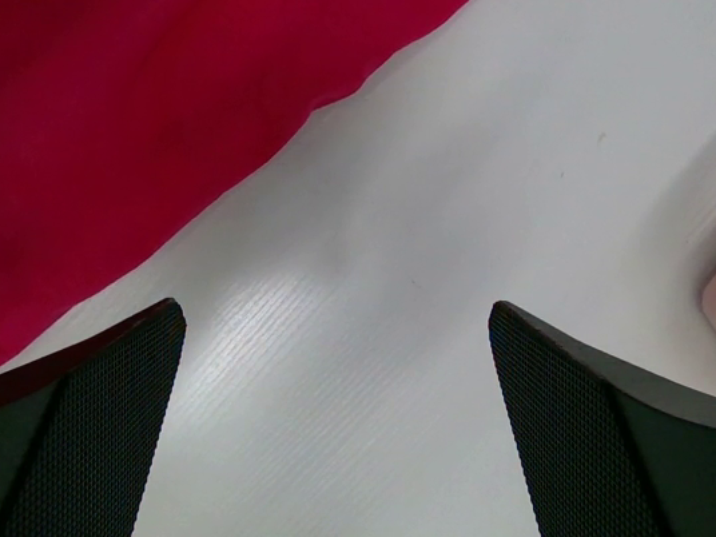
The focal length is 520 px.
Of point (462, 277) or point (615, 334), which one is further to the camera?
point (615, 334)

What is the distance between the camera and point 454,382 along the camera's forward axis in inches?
10.71

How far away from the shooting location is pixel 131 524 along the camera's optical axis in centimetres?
11.6

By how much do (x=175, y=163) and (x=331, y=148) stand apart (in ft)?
0.22

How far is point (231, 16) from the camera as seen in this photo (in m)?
0.19

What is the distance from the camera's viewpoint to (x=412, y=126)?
0.767 feet

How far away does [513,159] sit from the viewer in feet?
0.82

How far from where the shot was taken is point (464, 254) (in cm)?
25.6

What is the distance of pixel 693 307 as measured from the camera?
0.30 meters

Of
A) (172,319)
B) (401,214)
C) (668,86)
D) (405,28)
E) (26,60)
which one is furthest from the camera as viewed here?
(668,86)

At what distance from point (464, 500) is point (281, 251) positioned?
17.3 centimetres

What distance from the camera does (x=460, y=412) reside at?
27.7 centimetres

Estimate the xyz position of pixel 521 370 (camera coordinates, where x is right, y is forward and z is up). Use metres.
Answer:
(0.039, 0.128, -0.025)

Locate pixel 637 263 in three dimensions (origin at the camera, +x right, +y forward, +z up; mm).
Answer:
(152, 286, 3)

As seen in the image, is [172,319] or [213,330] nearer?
[172,319]

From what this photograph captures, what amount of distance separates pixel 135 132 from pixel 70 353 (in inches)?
4.67

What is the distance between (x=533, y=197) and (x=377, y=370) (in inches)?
4.53

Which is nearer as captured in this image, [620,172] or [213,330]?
[213,330]

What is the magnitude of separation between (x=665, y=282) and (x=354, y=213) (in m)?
0.18

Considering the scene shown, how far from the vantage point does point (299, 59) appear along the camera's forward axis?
0.20 m

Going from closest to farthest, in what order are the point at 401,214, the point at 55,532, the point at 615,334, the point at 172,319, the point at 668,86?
the point at 55,532 → the point at 172,319 → the point at 401,214 → the point at 668,86 → the point at 615,334

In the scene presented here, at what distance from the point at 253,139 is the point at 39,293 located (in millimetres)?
104

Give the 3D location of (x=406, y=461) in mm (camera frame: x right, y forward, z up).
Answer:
(25, 275, -100)
